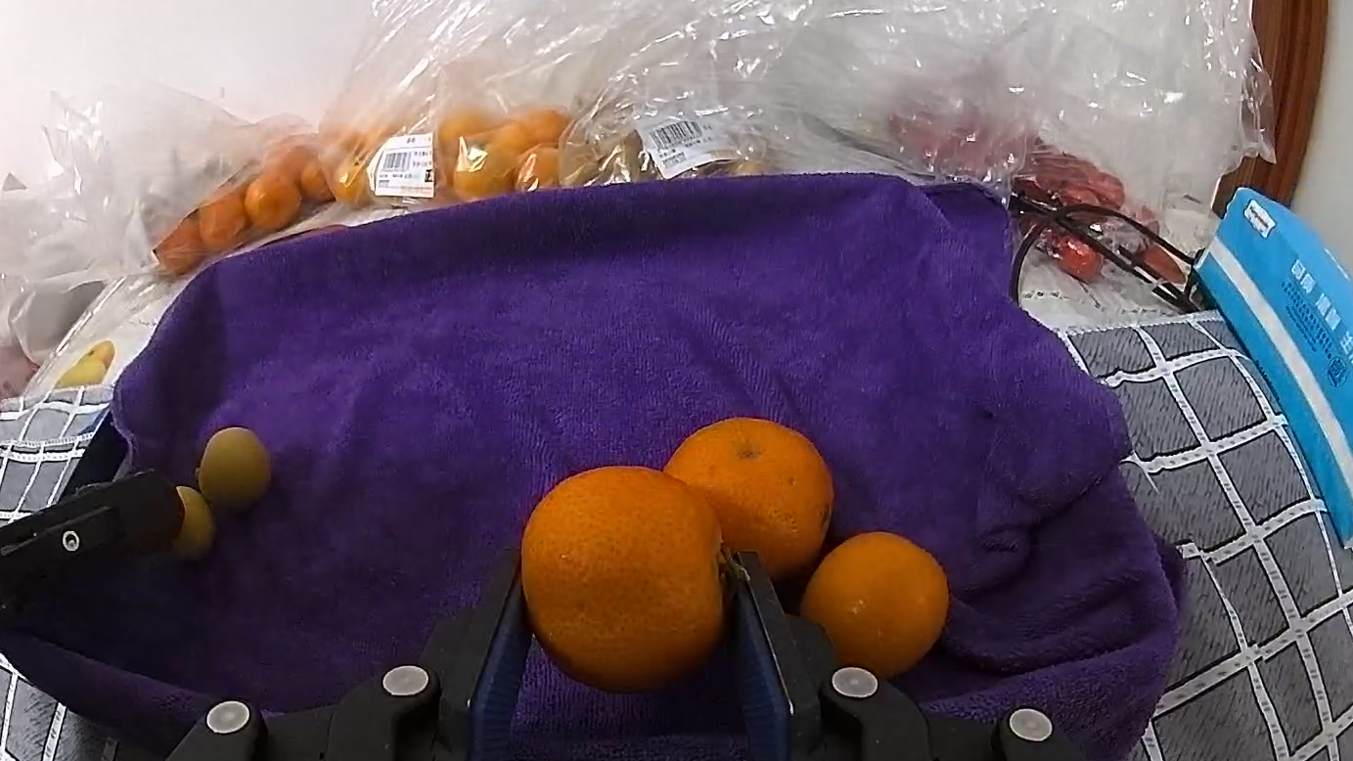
[request] Please tell me the depth of the orange @ [620, 550] as seen from the camera.
[reply] Depth: 3.8 in.
[request] the orange @ [620, 550] how wide
[reply] 1.3 in wide.
[request] If I'm looking through this camera, how far away is the purple towel @ [425, 369]?
[reply] Its depth is about 8.3 in.
